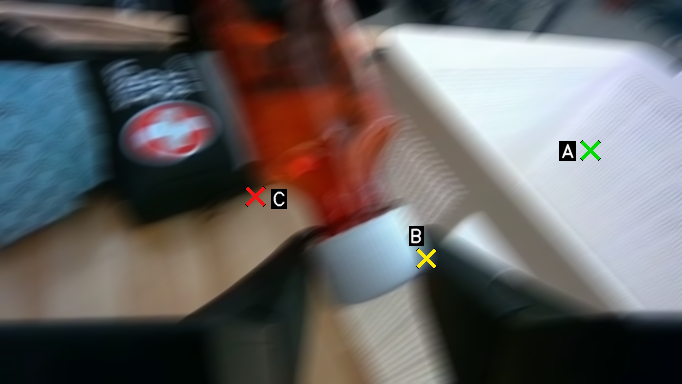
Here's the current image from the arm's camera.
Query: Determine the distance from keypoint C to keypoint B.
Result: 29.2 cm
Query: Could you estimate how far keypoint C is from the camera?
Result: 36.1 cm
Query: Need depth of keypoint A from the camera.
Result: 40.6 cm
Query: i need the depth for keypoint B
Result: 9.1 cm
